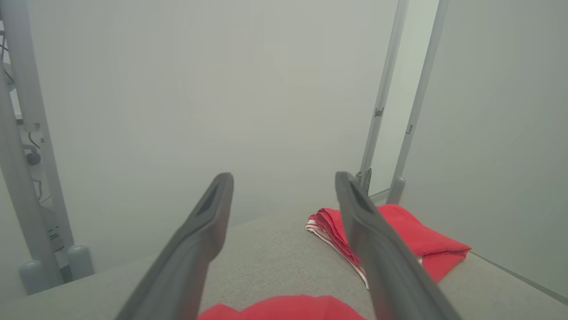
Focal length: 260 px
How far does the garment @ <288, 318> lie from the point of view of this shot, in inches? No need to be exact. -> 8 inches
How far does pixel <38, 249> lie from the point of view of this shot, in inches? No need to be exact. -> 19 inches
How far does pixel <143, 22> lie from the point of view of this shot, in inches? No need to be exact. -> 19 inches
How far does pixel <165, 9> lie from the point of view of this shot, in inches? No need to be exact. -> 19 inches
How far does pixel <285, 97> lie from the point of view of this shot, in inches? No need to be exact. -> 28 inches
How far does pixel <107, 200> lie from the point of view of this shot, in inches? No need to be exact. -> 21 inches
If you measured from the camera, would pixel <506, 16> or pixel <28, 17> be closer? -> Pixel <28, 17>
